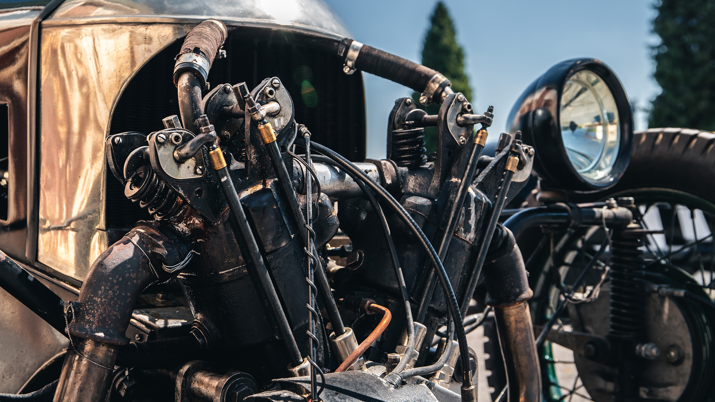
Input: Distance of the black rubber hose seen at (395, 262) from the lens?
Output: about 1.046 m
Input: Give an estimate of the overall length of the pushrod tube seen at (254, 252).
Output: about 0.237 m
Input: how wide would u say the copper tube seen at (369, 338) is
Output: about 0.009 m
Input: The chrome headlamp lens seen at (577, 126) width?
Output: about 0.165 m
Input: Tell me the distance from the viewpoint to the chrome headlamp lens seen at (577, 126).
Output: about 1.383 m
